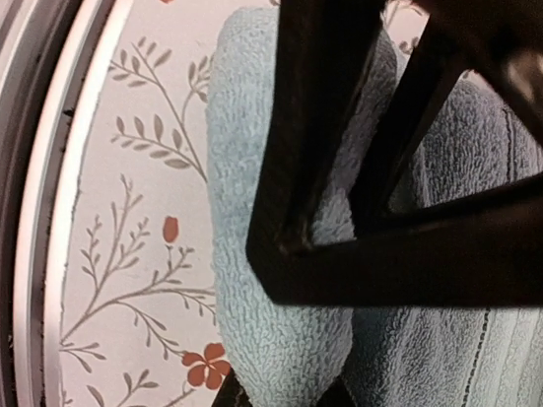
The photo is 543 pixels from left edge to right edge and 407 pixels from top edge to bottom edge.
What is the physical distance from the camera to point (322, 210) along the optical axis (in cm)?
6.0

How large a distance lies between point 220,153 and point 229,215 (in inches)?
0.50

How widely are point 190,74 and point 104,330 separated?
0.308ft

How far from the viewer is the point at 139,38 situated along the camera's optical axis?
105 millimetres

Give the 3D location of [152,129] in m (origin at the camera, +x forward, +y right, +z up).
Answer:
(0.105, -0.040, 0.024)

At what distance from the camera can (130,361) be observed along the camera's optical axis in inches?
4.07

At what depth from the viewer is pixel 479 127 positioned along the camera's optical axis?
106mm

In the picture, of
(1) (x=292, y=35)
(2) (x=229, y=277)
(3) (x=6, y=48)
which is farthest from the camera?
(3) (x=6, y=48)

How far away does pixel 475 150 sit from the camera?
0.107 meters

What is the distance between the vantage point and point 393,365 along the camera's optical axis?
0.098 m

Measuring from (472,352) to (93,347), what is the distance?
0.146m

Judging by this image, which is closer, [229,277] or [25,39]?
[229,277]

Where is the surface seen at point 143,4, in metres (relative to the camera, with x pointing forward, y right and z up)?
(0.105, -0.049, 0.075)

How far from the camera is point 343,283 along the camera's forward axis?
0.162 feet

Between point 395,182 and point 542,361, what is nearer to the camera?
point 395,182

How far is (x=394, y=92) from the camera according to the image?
0.074 m

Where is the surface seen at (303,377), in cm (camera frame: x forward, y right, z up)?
(6.6, 0.7, -3.8)

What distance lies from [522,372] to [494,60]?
162 mm

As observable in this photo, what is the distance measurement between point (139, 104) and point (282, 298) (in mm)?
82

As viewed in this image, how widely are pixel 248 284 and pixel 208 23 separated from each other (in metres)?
0.092

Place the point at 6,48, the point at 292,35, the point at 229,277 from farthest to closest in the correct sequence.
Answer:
the point at 6,48
the point at 229,277
the point at 292,35

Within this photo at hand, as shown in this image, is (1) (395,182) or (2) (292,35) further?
(1) (395,182)

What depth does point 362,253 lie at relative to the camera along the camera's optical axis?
0.045 meters
